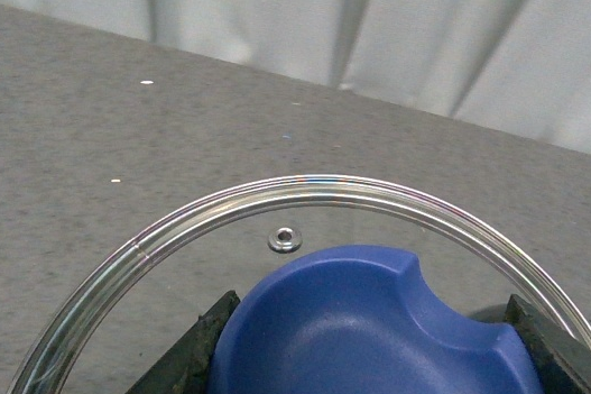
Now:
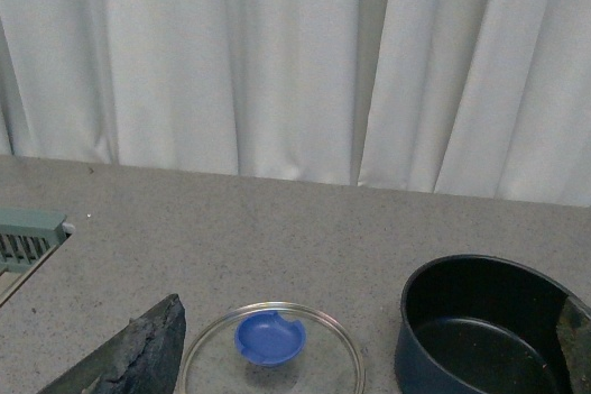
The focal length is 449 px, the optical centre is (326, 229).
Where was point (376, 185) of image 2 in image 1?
[368, 93]
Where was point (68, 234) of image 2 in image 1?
out of view
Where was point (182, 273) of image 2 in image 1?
out of view
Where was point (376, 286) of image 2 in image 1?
hidden
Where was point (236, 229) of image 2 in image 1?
[121, 146]
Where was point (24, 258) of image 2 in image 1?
out of view
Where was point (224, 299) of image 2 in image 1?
[61, 298]
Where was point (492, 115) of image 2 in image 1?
[589, 7]
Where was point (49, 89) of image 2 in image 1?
out of view
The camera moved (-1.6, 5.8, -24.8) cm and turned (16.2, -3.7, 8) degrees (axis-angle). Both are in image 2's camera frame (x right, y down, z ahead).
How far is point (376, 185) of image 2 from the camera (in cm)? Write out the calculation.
Match in image 1: (368, 93)
Lens distortion: small
With the camera's turn undone = (368, 93) rotated by (-16.2, 3.7, -8) degrees = (385, 217)
Disparity in y = 217 − 185 = 32 px
Pixels from centre = 217 − 229 = -12 px
Depth = (focal length × move down − pixels from centre × move ahead) / disparity = (449 × 5.8 − (-12) × (-24.8)) / 32 = (2604.2 − 297.6) / 32 = 2306.6 / 32 = 72.1 cm
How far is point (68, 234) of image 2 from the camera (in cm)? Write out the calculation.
Match in image 1: out of view, so can't triangulate
Estimated depth ≈ 61.3 cm
